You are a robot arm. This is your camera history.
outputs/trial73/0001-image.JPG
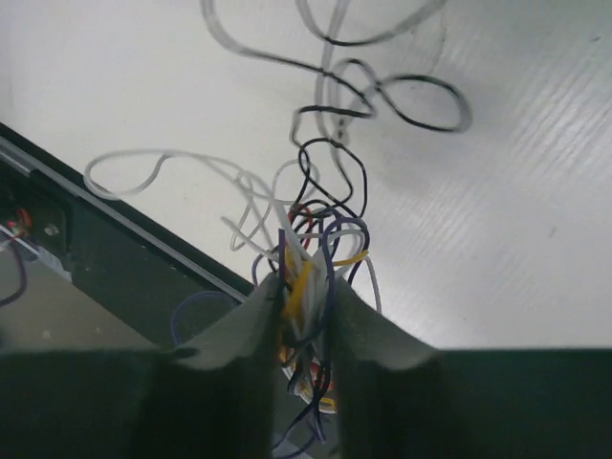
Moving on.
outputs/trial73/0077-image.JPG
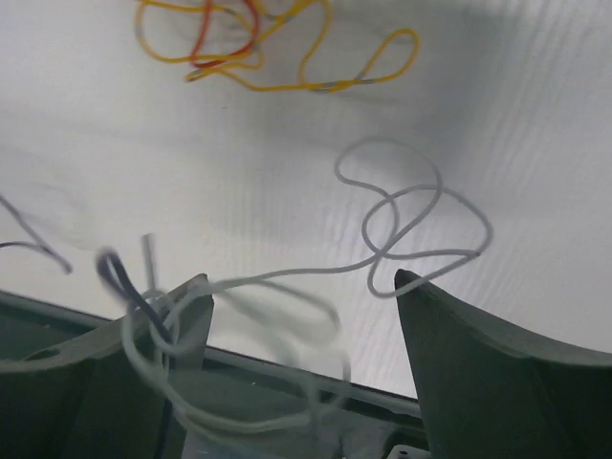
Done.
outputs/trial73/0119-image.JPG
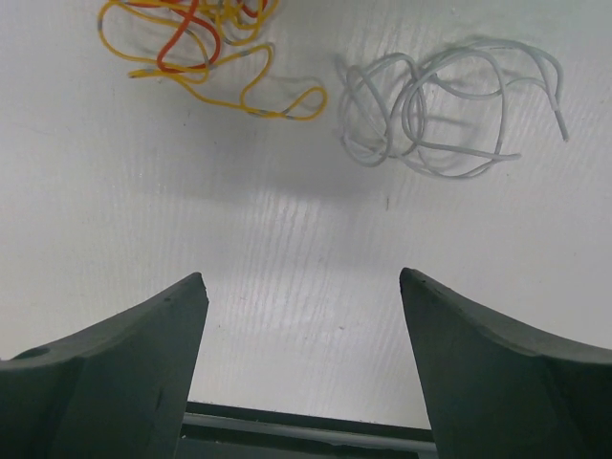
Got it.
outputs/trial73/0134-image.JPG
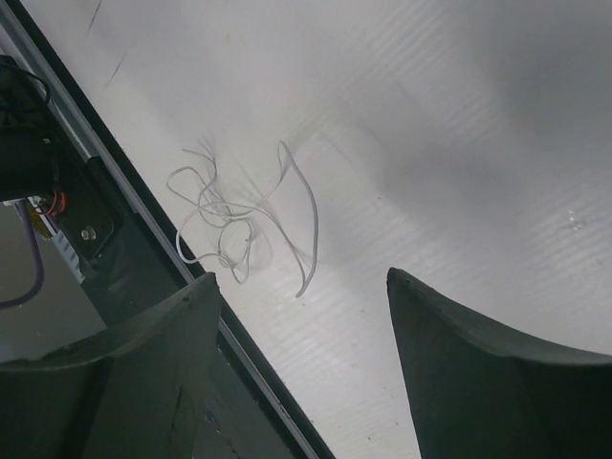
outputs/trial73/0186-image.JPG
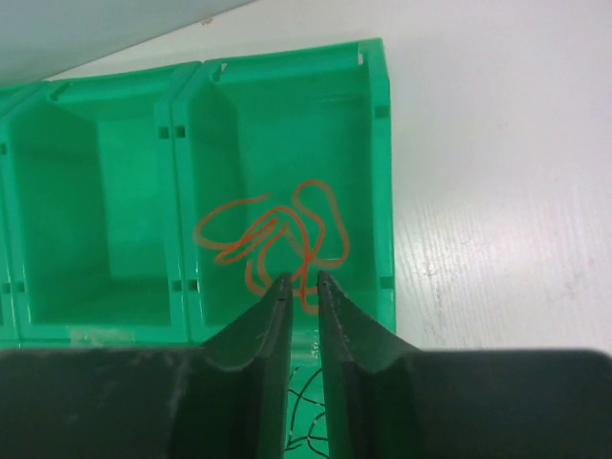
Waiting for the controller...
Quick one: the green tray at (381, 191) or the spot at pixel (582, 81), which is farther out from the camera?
The spot at pixel (582, 81).
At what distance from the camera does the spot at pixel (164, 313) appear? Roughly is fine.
24 cm.
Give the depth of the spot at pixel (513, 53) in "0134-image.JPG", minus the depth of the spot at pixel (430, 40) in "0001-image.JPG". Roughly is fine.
-4 cm.
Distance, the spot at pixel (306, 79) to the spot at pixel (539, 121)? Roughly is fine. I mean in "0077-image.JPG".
8 cm.
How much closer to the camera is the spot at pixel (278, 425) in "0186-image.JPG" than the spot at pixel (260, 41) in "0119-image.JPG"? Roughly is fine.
7 cm.
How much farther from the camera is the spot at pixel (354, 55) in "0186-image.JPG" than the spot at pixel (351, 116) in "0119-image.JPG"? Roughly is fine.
5 cm.
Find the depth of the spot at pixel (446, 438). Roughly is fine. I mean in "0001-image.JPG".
4 cm.
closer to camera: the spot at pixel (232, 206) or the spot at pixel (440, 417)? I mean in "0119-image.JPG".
The spot at pixel (440, 417).
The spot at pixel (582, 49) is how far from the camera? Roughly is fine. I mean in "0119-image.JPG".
16 cm.
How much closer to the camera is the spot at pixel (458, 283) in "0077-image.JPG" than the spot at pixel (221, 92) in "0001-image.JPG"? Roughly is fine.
9 cm.
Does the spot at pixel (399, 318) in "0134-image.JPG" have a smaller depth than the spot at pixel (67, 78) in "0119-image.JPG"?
Yep.
